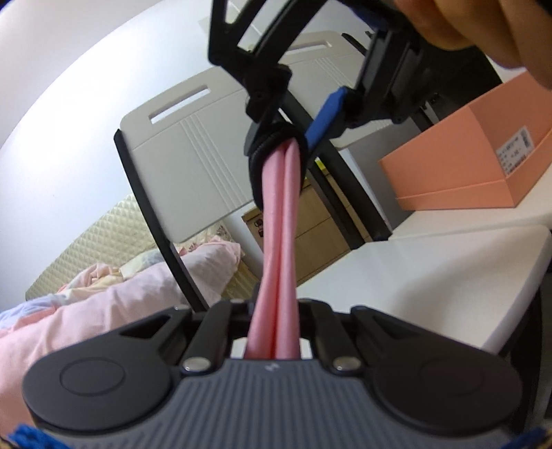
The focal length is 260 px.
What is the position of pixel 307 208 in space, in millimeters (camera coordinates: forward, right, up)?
(971, 126, 84)

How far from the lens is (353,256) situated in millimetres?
439

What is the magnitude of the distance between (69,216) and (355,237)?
1.85m

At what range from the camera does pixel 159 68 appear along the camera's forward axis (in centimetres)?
137.1

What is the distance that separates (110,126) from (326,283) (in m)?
1.76

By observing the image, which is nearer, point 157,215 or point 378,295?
point 378,295

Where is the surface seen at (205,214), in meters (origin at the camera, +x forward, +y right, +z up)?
(0.472, -0.131, 0.031)

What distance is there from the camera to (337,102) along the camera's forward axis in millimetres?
121

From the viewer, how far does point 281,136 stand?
0.440 ft

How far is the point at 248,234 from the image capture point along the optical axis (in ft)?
4.34

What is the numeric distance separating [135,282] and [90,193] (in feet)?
4.63

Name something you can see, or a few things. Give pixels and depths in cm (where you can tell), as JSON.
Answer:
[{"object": "rolled pink fabric shopping bag", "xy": [276, 241]}, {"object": "open salmon-pink cardboard box", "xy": [459, 162], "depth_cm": 25.6}, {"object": "black elastic band", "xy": [272, 145]}, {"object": "white worktop", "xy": [431, 269], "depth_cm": 22.0}]

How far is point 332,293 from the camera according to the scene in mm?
335

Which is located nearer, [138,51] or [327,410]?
[327,410]

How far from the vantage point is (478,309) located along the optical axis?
4.90 inches

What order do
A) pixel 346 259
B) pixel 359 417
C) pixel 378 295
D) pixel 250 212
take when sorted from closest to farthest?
pixel 359 417 < pixel 378 295 < pixel 346 259 < pixel 250 212

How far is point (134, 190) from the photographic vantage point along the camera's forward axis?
462 millimetres

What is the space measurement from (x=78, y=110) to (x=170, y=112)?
1696 millimetres
